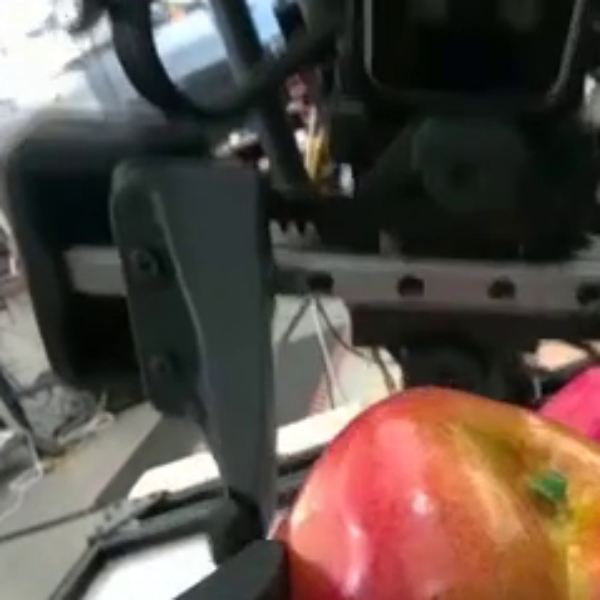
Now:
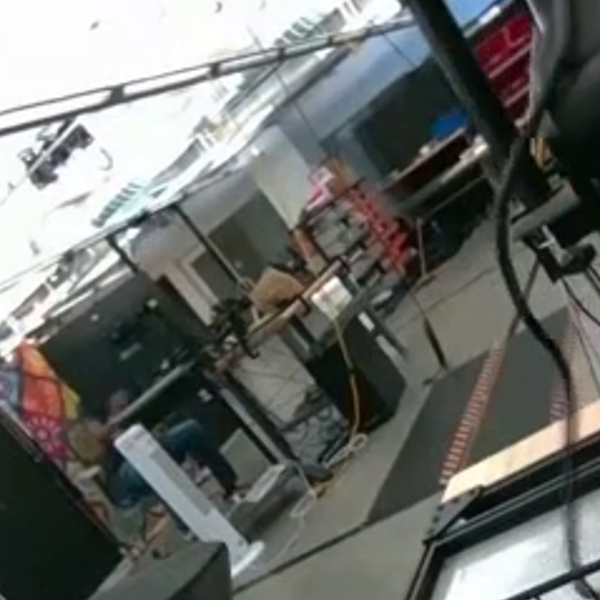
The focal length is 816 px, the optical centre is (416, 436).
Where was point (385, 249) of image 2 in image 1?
hidden
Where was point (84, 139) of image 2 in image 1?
out of view
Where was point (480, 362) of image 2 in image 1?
hidden
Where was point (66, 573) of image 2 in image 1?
out of view
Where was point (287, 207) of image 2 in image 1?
hidden
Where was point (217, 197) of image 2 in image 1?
out of view
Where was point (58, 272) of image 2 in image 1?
out of view
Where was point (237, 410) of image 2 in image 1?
out of view
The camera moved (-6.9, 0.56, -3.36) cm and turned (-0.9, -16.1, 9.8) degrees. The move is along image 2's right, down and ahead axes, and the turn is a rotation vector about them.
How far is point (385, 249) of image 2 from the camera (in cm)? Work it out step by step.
Same point in image 1: hidden, so can't triangulate
Depth: about 523.7 cm
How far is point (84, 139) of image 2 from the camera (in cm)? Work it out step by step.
Same point in image 1: out of view, so can't triangulate
Depth: about 485.4 cm
